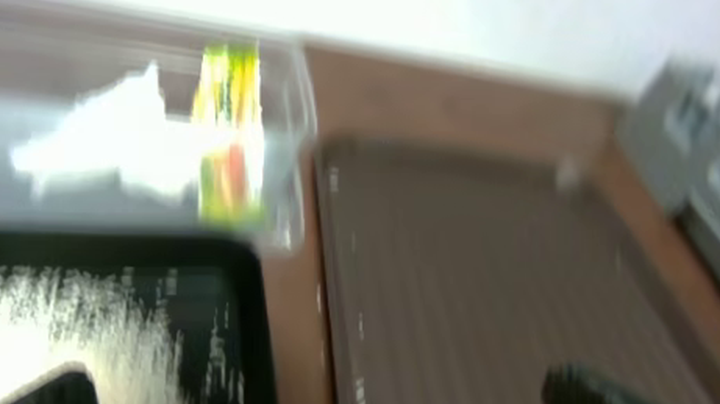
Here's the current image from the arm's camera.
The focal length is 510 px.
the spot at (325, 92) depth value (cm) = 54.0
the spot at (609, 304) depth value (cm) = 42.8
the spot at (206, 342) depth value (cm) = 29.9
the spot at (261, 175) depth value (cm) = 34.0
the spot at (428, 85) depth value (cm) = 61.8
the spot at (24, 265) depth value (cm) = 29.2
